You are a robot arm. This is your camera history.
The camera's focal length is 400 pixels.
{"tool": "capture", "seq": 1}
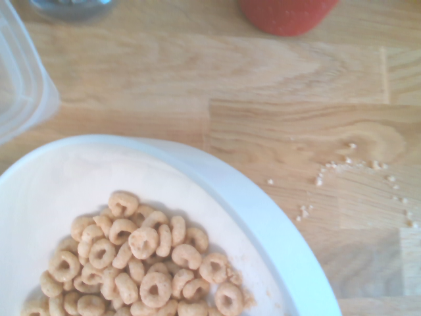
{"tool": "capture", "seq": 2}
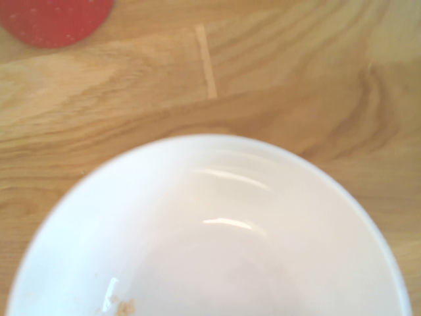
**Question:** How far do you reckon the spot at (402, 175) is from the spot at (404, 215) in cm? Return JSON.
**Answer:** {"result_cm": 2.1}

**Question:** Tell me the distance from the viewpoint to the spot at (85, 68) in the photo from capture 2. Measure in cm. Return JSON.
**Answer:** {"result_cm": 24.7}

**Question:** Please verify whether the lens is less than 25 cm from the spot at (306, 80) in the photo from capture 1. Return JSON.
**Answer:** {"result": false}

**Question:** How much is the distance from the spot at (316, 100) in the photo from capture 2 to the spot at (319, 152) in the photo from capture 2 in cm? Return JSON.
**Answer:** {"result_cm": 3.1}

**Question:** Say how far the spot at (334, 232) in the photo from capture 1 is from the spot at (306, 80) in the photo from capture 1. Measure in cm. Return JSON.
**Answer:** {"result_cm": 11.9}

